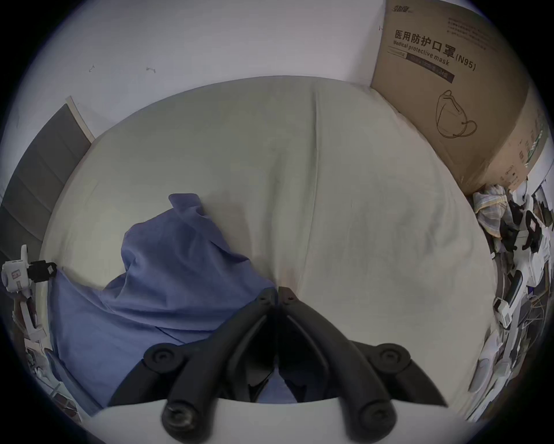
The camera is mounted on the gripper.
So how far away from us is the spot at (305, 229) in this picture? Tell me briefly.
About 16.5 cm from the camera.
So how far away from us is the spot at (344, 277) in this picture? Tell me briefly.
About 14.1 cm from the camera.
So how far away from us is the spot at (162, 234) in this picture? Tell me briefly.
About 14.7 cm from the camera.
